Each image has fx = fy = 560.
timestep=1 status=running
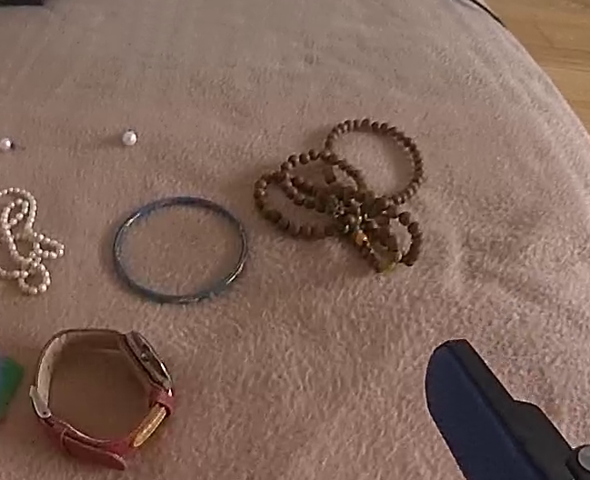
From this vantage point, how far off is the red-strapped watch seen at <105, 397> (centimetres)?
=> 22.4 centimeters
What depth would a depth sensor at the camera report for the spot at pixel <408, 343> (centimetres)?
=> 25.5 centimeters
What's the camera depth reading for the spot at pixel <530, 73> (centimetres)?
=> 44.9 centimeters
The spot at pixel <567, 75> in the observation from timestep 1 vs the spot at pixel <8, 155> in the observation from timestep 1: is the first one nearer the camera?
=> No
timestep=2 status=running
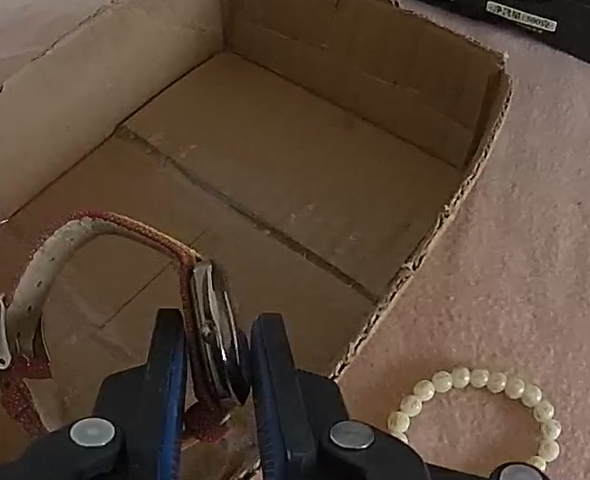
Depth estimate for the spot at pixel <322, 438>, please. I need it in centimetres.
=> 8.5 centimeters
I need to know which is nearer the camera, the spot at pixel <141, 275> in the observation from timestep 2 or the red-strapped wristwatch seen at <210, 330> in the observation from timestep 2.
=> The red-strapped wristwatch seen at <210, 330> in the observation from timestep 2
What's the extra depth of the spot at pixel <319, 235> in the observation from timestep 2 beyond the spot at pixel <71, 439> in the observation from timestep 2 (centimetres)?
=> 15.7 centimeters
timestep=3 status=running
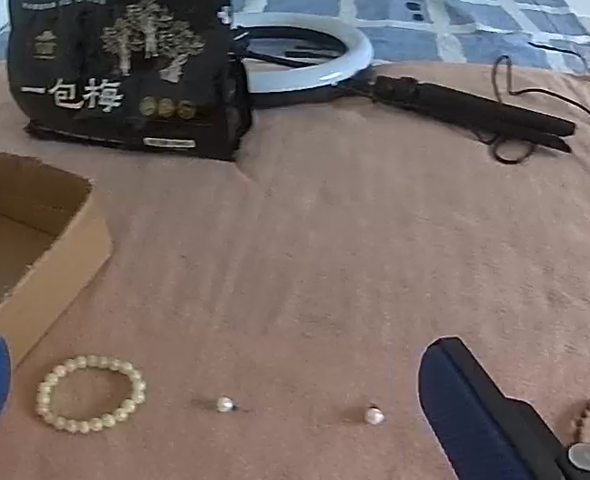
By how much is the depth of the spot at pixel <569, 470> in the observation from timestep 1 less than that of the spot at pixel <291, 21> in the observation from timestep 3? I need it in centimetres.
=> 61.7 centimeters
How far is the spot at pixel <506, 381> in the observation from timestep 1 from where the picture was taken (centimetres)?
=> 24.7 centimeters
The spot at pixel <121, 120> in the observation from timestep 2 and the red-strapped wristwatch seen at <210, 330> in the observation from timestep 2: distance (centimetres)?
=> 18.8 centimeters
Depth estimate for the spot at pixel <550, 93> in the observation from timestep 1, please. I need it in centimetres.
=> 43.3 centimeters
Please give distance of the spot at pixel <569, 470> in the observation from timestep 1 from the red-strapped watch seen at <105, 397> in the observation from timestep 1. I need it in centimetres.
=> 19.7 centimeters
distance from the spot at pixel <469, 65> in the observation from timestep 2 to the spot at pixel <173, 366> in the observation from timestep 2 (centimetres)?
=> 17.6 centimeters
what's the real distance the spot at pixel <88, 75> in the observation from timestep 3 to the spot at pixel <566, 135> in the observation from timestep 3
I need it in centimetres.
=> 45.6 centimeters
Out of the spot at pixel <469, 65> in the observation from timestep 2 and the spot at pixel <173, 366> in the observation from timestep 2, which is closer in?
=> The spot at pixel <173, 366> in the observation from timestep 2
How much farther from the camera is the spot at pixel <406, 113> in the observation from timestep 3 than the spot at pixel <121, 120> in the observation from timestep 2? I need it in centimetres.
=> 28.0 centimeters
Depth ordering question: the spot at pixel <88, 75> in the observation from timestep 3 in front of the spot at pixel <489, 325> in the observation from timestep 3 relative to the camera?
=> No
